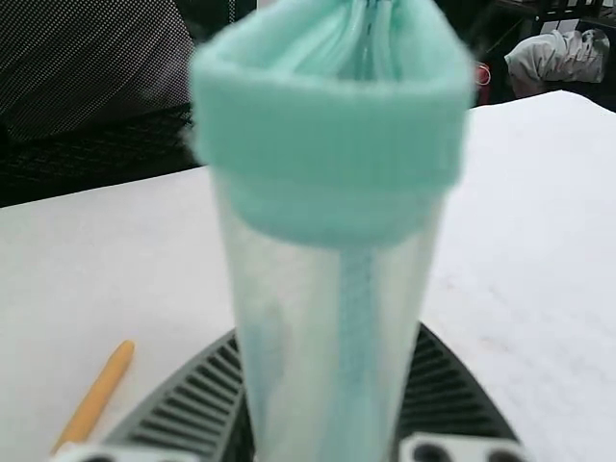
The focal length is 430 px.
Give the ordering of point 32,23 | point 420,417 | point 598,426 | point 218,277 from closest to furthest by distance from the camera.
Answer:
1. point 420,417
2. point 598,426
3. point 218,277
4. point 32,23

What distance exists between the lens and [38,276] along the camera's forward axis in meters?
0.336

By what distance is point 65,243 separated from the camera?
0.369m

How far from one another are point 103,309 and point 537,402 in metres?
0.288

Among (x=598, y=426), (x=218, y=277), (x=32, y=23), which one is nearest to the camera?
(x=598, y=426)

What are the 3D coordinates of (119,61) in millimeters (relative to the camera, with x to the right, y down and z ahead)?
(-271, -245, 626)

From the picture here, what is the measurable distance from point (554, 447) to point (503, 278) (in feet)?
0.446

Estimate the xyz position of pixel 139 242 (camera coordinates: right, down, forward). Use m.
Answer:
(-0.144, 0.008, 0.370)

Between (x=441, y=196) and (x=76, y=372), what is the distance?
330 mm

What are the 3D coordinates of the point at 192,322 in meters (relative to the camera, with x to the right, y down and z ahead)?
(-0.080, 0.062, 0.299)

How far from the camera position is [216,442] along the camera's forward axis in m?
0.098

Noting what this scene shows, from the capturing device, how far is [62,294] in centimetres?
32.1

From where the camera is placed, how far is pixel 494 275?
34.6 centimetres

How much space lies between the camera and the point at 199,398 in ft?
0.360

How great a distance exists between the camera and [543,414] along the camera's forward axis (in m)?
0.251

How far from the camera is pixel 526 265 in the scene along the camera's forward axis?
358 millimetres

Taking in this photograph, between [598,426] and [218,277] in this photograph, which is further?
[218,277]

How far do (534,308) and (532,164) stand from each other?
0.239 metres

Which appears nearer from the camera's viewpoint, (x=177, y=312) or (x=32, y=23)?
(x=177, y=312)

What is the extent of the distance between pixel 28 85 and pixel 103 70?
103mm

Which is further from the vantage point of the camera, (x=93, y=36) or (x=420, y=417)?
(x=93, y=36)

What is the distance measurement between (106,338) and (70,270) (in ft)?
0.275

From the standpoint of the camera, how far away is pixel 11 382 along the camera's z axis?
10.29 inches
